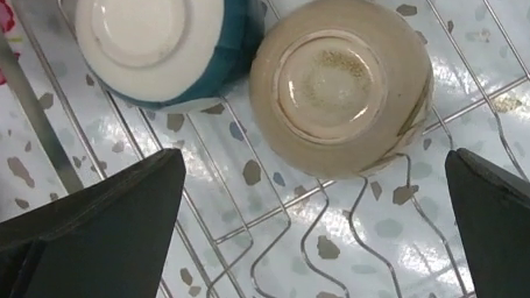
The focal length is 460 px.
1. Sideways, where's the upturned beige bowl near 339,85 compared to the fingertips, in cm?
1.3 centimetres to the right.
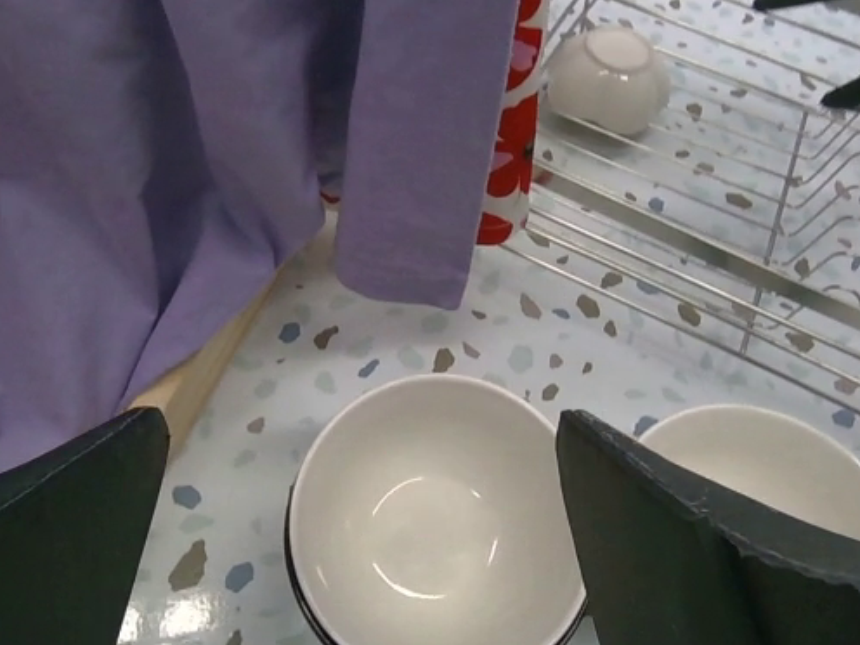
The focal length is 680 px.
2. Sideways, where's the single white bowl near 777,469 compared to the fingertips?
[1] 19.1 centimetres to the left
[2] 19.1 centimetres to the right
[2] 19.1 centimetres to the right
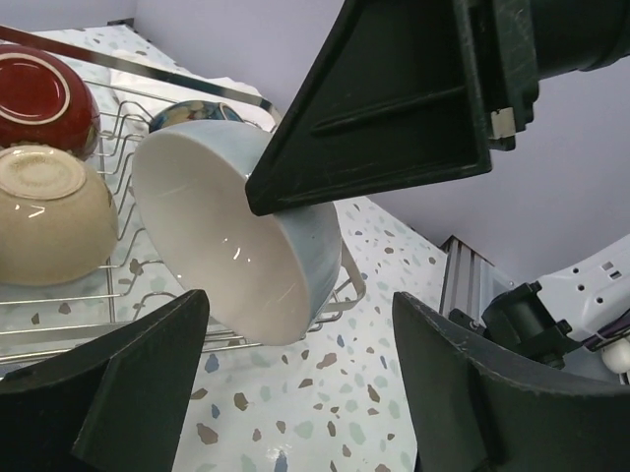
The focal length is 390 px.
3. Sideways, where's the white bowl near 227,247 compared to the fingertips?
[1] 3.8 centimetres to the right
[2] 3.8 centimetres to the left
[2] 3.8 centimetres to the left
